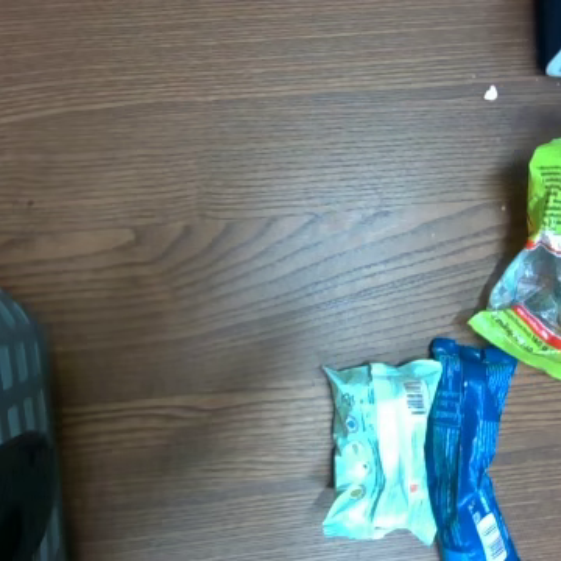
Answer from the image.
**Question:** How far from the camera would you say the blue packet is?
**Answer:** Roughly 14.0 in

**Question:** lateral offset of the blue packet from the gripper fingers?
**Answer:** 4.3 in right

